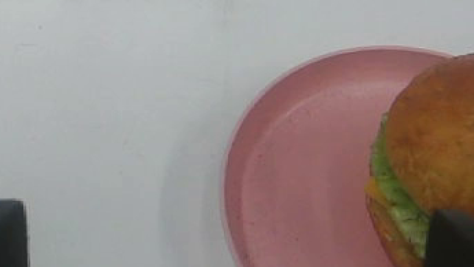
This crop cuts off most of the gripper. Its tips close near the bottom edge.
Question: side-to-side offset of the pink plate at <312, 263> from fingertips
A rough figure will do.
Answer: Right by 5 cm

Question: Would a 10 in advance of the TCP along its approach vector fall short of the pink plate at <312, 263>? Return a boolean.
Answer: False

